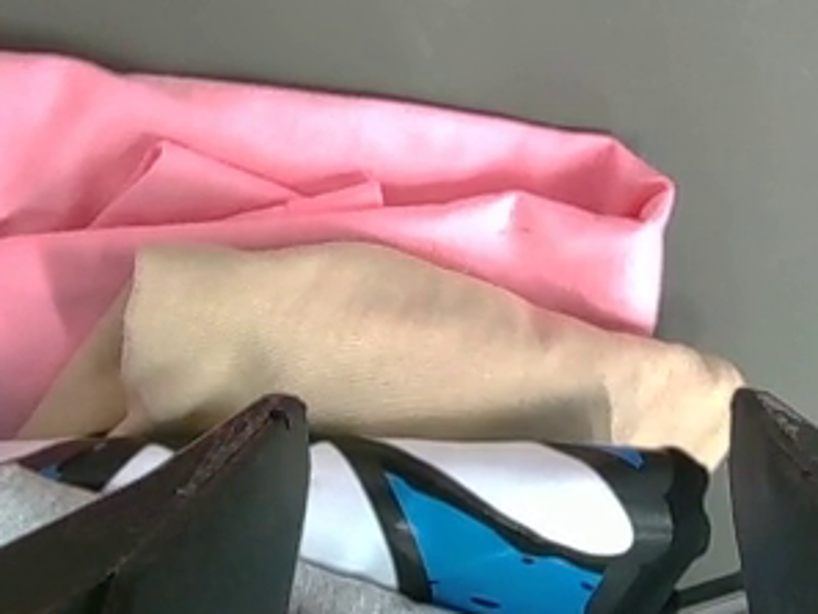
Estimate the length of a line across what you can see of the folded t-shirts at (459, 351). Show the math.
Real span ≈ 16.9 cm
Edge pixels: (91, 334), (732, 365)
Apparent span = √((732 − 91)² + (365 − 334)²) = 642 px
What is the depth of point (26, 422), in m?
0.257
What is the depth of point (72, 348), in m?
0.255
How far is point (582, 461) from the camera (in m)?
0.248
